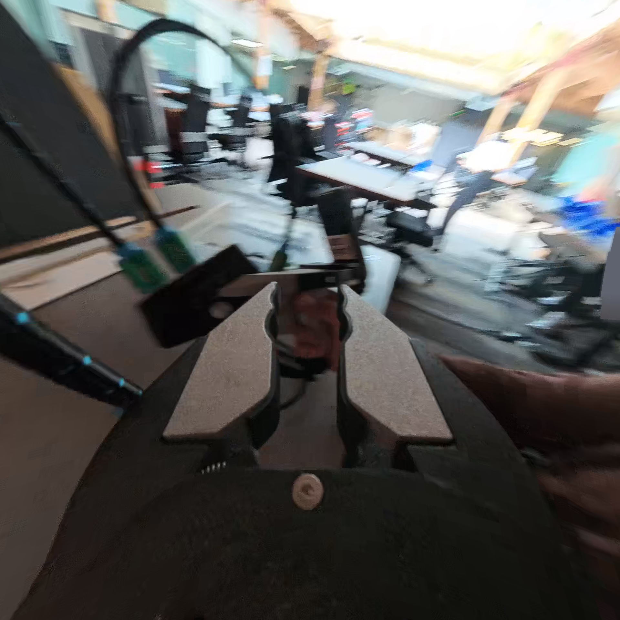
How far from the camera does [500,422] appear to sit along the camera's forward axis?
0.351 m

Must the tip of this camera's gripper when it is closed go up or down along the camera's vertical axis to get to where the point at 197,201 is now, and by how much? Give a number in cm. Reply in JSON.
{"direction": "up", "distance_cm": 31.8}

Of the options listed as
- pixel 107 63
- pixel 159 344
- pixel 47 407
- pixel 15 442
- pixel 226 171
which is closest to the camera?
pixel 159 344

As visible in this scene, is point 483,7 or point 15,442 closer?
point 15,442

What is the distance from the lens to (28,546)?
7.63 inches

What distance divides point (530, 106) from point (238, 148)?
520.8 centimetres

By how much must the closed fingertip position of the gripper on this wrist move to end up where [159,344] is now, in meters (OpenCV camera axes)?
(-0.110, 0.040, 0.039)

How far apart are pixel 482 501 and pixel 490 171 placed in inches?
96.74

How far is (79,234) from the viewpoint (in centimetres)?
34.0

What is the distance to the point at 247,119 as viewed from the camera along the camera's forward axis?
3.551 m

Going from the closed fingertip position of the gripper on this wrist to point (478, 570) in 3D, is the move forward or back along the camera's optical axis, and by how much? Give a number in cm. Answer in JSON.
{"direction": "back", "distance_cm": 11.1}

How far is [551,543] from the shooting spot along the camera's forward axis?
4.7cm

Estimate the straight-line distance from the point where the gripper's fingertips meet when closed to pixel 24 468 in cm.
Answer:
30.2

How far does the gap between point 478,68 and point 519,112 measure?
1082 millimetres

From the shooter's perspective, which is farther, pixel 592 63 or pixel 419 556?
pixel 592 63

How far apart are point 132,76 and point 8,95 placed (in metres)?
0.669

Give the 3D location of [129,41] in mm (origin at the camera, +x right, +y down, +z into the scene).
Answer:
(-109, -161, 156)

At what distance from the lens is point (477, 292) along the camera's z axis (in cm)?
247.3

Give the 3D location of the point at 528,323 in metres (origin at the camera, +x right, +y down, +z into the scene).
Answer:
(1.847, 0.113, 2.200)

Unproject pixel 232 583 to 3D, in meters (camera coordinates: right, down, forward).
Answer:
(-0.012, 0.042, 0.040)

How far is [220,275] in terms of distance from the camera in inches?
8.06

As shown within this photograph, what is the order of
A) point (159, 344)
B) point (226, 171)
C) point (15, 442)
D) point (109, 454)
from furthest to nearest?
point (226, 171), point (15, 442), point (159, 344), point (109, 454)

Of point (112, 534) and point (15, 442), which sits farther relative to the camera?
point (15, 442)

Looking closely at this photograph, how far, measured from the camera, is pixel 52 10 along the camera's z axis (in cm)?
413.1

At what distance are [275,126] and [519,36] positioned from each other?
518.6 centimetres

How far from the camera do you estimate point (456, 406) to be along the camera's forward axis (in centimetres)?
7.0

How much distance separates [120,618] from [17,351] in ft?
0.188
